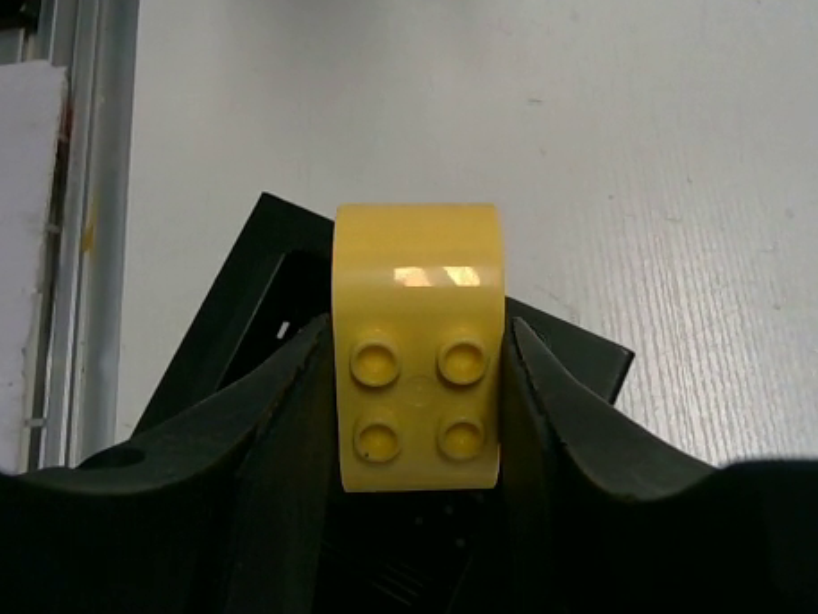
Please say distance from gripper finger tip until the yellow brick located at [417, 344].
approx. 21 millimetres
